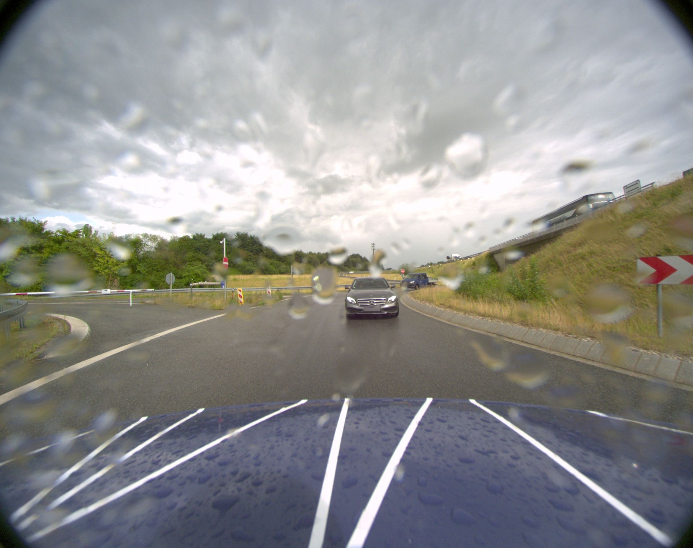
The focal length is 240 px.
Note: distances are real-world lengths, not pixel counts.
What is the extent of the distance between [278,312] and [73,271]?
32433mm

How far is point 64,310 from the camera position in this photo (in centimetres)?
1271

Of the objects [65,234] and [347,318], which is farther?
[65,234]

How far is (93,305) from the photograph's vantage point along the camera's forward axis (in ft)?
49.7

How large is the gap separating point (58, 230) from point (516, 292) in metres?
45.1

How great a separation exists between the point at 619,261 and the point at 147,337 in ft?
52.0

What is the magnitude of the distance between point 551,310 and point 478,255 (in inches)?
2217

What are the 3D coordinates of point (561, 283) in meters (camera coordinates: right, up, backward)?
(9.15, -0.30, -10.45)

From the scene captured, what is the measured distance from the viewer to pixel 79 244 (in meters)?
29.4

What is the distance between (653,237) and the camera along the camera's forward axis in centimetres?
904

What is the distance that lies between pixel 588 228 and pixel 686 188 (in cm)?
525

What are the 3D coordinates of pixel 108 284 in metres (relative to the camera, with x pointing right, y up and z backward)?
(-27.87, -0.89, -28.31)

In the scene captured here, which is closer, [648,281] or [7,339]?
[648,281]

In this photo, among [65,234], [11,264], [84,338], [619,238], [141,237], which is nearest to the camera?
[84,338]

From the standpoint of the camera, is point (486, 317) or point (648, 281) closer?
point (648, 281)

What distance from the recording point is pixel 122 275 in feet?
96.8

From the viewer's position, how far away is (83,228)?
104 feet

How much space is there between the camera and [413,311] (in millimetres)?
10688

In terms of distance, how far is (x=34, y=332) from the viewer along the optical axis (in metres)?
7.30

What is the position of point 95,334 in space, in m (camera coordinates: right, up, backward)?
(-7.32, -1.67, -7.06)

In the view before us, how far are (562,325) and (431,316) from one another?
11.8 ft

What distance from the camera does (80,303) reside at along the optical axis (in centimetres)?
1689

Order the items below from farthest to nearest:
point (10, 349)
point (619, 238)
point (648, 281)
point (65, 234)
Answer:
point (65, 234) > point (619, 238) > point (10, 349) > point (648, 281)
